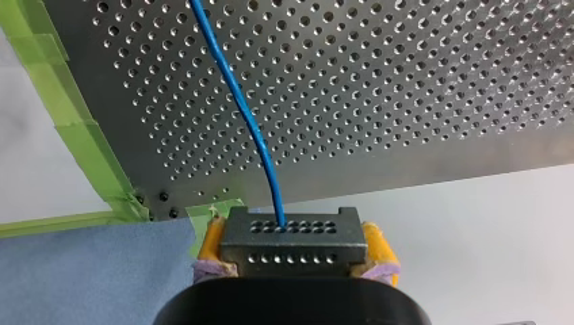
[request] depth from camera for the point at 121,259
[reply] 0.619 m.
[request] How far is the point at 496,287 from me, looking through this camera?
[reply] 0.760 m.
[request] Depth of the point at 67,271 from the viewer?
[reply] 0.604 m.
[request] Give me the depth of the point at 477,95.
[reply] 0.388 m.
[request] The point at 41,67 vs the point at 447,137: is the first one farther from the camera?
[reply] No.
